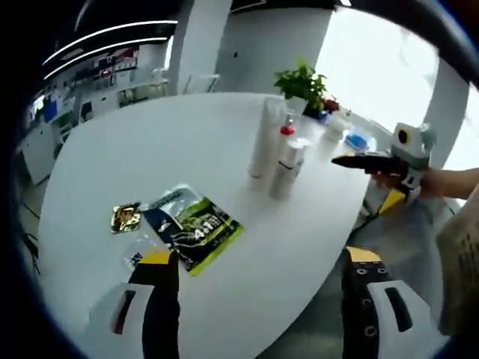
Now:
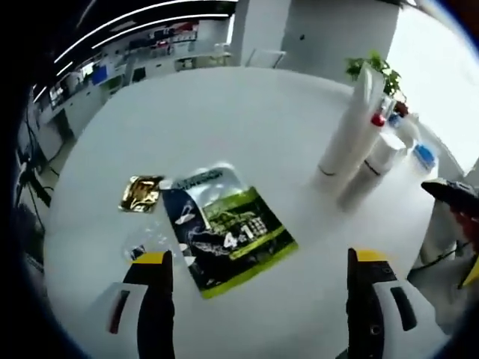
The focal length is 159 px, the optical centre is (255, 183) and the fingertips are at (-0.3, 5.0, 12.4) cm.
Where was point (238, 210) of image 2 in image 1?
[199, 214]
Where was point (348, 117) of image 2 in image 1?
[260, 135]
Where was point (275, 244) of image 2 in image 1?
[229, 230]
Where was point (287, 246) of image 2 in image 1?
[237, 229]
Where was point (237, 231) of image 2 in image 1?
[202, 227]
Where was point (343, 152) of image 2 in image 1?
[262, 159]
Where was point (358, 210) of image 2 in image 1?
[288, 196]
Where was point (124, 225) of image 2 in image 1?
[118, 243]
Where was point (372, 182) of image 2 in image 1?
[288, 175]
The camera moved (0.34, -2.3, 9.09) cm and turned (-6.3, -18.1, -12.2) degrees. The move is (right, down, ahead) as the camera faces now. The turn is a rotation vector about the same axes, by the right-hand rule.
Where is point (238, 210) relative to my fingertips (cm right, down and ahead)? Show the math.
Match in image 1: (199, 214)
Lens distortion: too large to triangulate
Depth by eye ≈ 19.2 cm
Right of the camera = (x - centre x) * depth / focal length = (238 - 255) * 19.2 / 159 = -2.1 cm
Down from the camera = (y - centre y) * depth / focal length = (210 - 183) * 19.2 / 159 = 3.3 cm
Offset = (right, down, depth) - fingertips = (-2.1, 3.3, 19.2) - (-0.3, 5.0, 12.4) = (-1.8, -1.7, 6.8) cm
Between the fingers? no
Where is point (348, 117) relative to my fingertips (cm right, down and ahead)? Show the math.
Match in image 1: (260, 135)
Lens distortion: too large to triangulate
Depth by eye ≈ 14.3 cm
Right of the camera ≈ 10.4 cm
Down from the camera ≈ -7.3 cm
Offset = (right, down, depth) - fingertips = (10.4, -7.3, 14.3) - (-0.3, 5.0, 12.4) = (10.7, -12.3, 1.9) cm
Between the fingers? no
